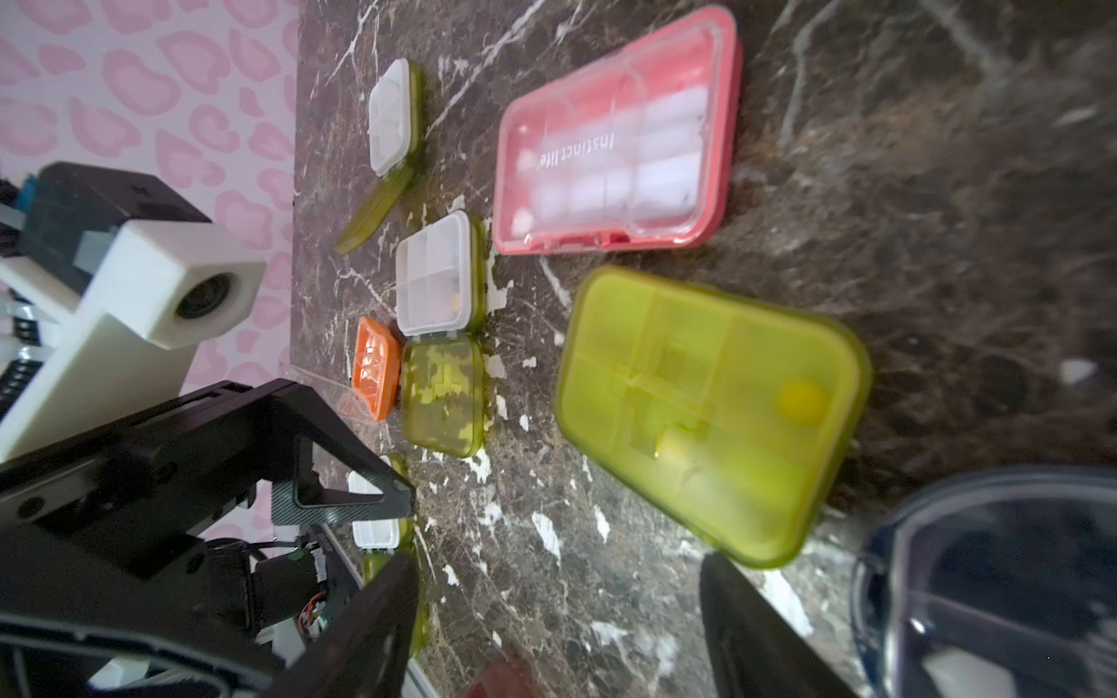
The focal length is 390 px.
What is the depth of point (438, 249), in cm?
24.0
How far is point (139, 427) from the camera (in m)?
0.14
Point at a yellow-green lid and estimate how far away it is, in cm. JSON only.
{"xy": [715, 388], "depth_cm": 11.9}
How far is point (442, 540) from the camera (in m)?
0.28
